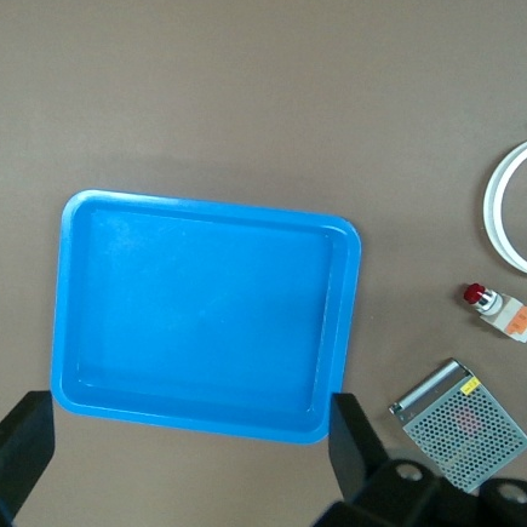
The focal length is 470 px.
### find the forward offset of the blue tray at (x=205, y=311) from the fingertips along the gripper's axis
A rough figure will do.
About 39cm.

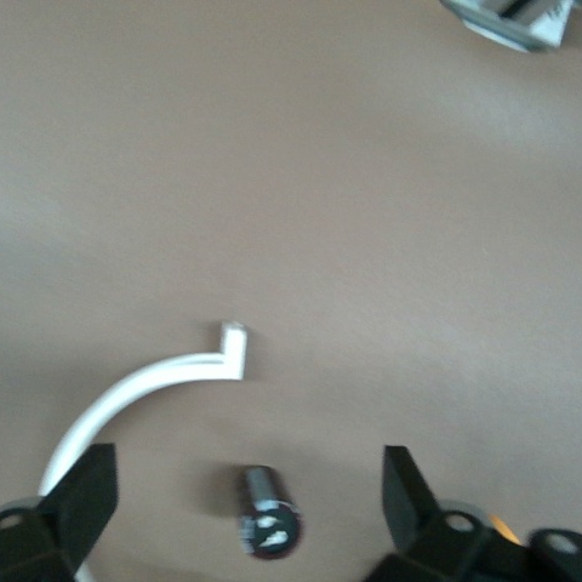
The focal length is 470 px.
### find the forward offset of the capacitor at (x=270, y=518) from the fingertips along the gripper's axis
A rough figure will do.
About 4cm.

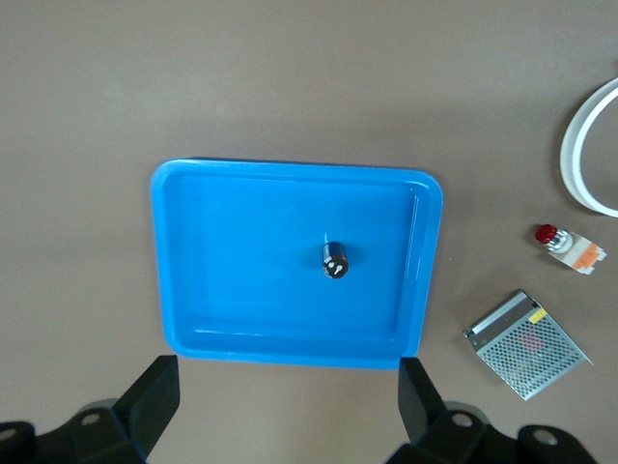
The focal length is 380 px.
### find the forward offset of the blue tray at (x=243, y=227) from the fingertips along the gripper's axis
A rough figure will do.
About 31cm.

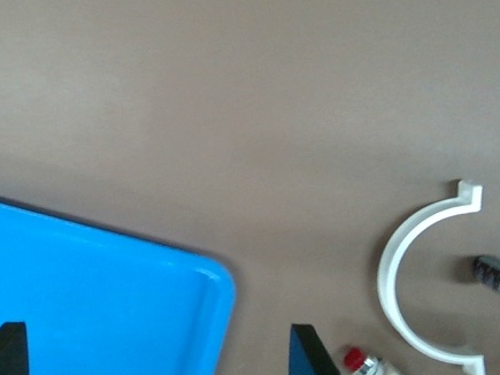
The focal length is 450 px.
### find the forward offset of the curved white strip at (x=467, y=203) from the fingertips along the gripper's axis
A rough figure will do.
About 26cm.

